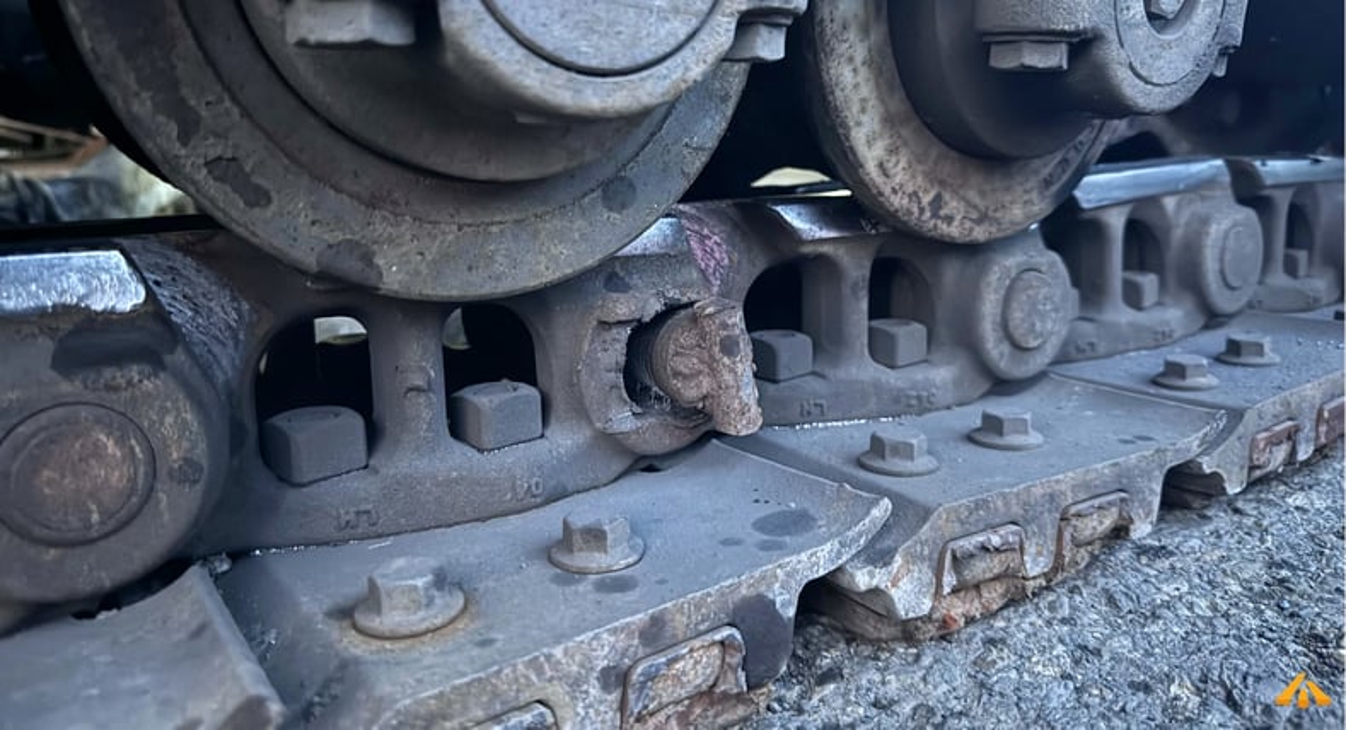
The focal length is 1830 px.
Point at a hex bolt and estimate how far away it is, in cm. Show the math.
Pixel: (408, 599)
Edges: (352, 616), (456, 585)
Size in the image = sqrt((456 - 352)^2 + (616 - 585)^2) = 109 px
True size ≈ 3.8 cm
Distance = focal length * true size / size in the image = 1830 * 3.8 / 109 = 63.8 cm
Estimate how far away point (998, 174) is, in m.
0.897
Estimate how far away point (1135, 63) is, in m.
0.799
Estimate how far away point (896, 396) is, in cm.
89.5
